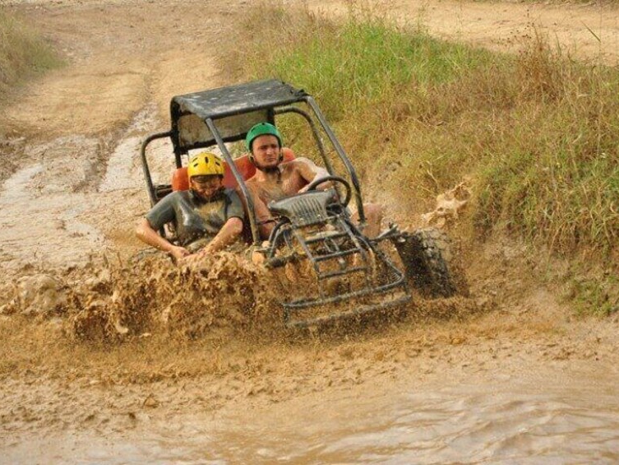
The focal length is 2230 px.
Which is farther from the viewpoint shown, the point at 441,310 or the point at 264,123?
the point at 264,123

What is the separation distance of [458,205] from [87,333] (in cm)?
311

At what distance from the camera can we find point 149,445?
1125 cm

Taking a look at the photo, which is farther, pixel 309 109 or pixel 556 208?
pixel 309 109

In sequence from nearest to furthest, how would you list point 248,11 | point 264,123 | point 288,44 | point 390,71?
1. point 264,123
2. point 390,71
3. point 288,44
4. point 248,11

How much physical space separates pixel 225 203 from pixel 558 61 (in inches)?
150

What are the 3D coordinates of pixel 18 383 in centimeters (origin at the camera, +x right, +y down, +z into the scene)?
(-174, 91, 1338)

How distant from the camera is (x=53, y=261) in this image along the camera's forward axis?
1876 centimetres

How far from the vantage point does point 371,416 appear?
1120 centimetres

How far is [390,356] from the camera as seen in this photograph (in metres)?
12.8

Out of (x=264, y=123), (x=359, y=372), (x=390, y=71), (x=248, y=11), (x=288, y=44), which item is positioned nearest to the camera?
(x=359, y=372)

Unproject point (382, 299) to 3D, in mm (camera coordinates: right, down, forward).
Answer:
(458, 422, 13967)

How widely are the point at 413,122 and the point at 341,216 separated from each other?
16.1 feet

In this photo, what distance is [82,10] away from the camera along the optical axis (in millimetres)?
51398

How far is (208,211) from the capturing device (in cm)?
1575

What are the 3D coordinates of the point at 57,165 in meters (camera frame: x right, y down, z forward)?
(-2.94, -0.78, 26.12)

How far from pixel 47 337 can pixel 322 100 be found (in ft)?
26.3

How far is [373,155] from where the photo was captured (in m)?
19.9

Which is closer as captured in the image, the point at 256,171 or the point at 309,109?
the point at 256,171

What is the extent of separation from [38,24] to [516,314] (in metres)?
33.6

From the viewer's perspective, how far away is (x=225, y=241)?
15159 mm

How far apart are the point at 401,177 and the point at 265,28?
1672cm

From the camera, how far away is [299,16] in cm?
3344
